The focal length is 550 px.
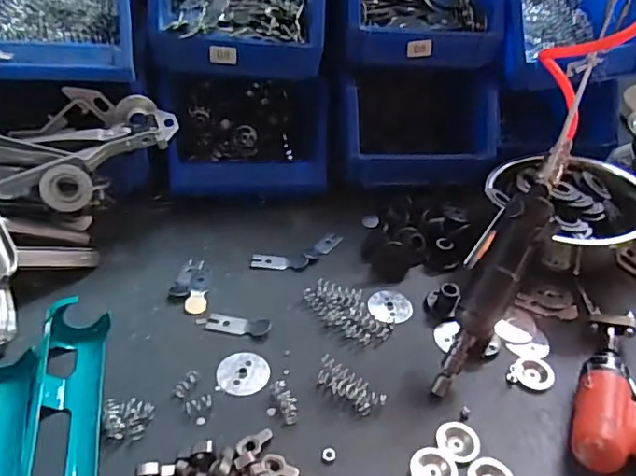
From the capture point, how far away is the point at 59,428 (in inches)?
17.69

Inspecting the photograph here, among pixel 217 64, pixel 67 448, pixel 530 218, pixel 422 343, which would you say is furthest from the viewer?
pixel 217 64

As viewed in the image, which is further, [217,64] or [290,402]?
[217,64]

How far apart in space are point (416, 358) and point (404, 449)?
97 millimetres

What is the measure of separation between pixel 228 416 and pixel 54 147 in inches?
13.40

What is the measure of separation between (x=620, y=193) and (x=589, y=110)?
0.549 feet

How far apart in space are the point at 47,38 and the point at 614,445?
0.660 metres

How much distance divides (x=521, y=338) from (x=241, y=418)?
0.966ft

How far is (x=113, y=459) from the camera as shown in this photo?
0.433 metres

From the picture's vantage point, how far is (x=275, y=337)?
1.766ft

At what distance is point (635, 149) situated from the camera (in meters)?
0.703

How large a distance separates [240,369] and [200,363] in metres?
0.037

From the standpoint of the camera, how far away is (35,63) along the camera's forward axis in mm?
568

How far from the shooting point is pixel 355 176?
2.232 feet

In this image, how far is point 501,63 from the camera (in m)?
0.684

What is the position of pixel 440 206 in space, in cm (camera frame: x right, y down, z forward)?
(15.3, -3.9, 67.6)

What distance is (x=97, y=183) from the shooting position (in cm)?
58.7

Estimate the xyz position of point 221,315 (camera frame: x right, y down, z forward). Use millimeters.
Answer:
(-96, 78, 556)

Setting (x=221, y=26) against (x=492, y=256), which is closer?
(x=492, y=256)

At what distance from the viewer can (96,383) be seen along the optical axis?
1.580 feet

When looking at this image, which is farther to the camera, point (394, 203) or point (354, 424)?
point (394, 203)

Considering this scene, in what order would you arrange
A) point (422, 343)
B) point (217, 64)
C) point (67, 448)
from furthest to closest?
point (217, 64), point (422, 343), point (67, 448)

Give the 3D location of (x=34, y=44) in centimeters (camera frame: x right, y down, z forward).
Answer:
(-29.4, -20.1, 57.3)
